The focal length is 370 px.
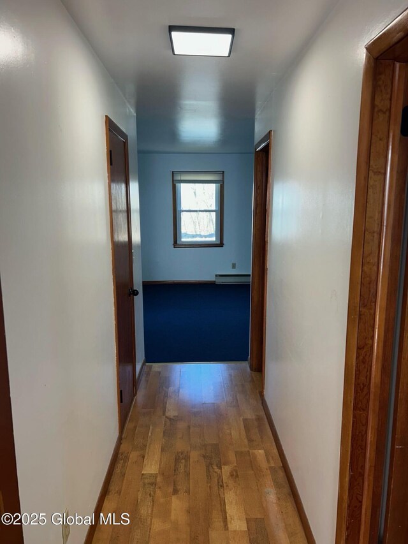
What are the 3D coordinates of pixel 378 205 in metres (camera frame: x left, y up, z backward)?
(-0.56, 0.21, -1.17)

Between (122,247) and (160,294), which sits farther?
(160,294)

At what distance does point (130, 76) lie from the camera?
7.55ft

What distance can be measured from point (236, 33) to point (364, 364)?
1556 millimetres

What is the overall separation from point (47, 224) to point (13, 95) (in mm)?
413

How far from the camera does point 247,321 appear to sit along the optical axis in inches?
201

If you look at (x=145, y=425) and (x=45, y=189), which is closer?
(x=45, y=189)

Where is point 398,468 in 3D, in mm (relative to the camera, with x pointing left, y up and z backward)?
(-685, -691, -1294)

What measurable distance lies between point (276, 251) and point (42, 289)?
1692mm

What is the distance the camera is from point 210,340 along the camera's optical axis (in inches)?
174

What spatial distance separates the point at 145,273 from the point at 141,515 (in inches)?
214

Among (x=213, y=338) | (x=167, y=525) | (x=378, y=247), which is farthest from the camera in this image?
(x=213, y=338)

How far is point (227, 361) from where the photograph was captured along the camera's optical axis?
12.8 feet

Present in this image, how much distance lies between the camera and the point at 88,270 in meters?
1.81

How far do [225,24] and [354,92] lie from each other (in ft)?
2.43

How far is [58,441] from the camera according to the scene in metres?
1.36

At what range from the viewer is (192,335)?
455 centimetres

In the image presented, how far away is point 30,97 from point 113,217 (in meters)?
1.23

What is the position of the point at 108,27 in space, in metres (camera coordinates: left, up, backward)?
(0.43, 1.11, -1.66)

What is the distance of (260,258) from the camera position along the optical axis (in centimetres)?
360

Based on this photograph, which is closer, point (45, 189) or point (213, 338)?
point (45, 189)

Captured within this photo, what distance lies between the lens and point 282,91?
2.35 metres

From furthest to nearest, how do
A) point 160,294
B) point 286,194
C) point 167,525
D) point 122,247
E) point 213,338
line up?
point 160,294 → point 213,338 → point 122,247 → point 286,194 → point 167,525
